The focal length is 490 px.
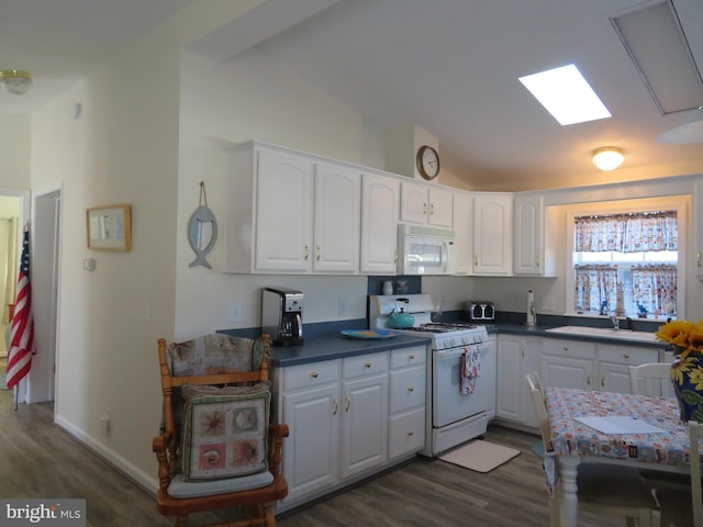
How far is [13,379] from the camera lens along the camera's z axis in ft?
14.9

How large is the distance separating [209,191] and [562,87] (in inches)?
101

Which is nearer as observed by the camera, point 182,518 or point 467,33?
point 182,518

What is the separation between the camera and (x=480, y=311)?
490 cm

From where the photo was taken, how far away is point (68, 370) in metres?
4.02

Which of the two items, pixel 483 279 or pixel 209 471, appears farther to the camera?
pixel 483 279

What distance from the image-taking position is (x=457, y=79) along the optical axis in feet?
11.5

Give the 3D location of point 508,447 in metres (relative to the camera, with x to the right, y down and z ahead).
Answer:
(1.25, 1.46, 3.92)

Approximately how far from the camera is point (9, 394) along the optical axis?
16.9 feet

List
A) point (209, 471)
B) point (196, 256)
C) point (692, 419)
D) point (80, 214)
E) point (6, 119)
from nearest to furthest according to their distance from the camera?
1. point (692, 419)
2. point (209, 471)
3. point (196, 256)
4. point (80, 214)
5. point (6, 119)

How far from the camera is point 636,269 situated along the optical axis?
14.2 ft

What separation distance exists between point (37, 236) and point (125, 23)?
2667mm

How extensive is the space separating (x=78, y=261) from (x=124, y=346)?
3.45 feet

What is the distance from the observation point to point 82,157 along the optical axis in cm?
389

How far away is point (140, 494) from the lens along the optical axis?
300 cm

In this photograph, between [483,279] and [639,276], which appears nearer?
[639,276]

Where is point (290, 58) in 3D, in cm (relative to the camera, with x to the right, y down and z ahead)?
(-43, -144, 347)

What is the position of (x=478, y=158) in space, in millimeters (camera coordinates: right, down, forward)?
(1194, -987, 4633)

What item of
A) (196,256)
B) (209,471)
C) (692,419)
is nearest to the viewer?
(692,419)

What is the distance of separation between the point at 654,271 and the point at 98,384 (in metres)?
4.57

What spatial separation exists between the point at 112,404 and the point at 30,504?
2.56 ft

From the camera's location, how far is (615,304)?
4402 mm

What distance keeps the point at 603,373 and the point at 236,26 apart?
11.7 ft
